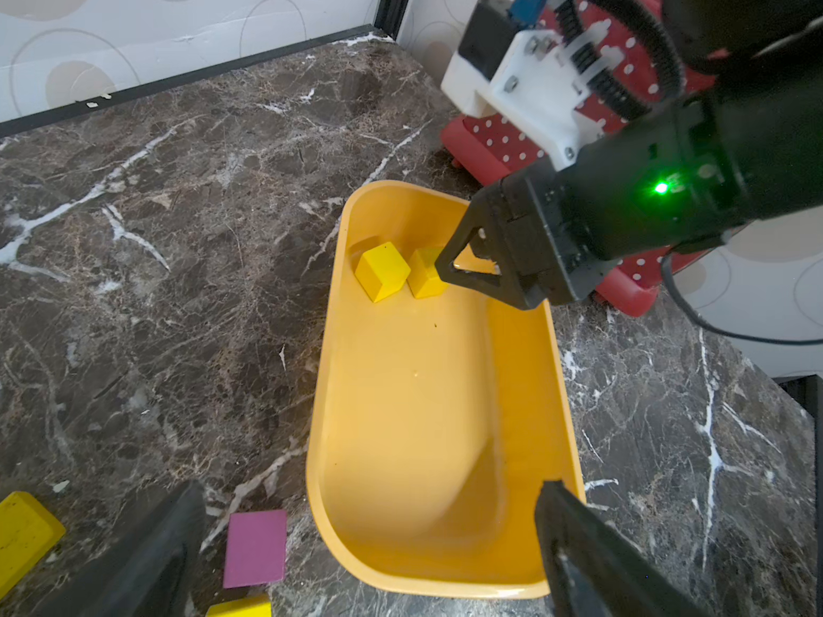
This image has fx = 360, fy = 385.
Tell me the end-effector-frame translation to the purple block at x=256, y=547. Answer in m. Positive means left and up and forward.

(0.058, -0.102, 0.047)

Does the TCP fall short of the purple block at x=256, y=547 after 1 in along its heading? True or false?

true

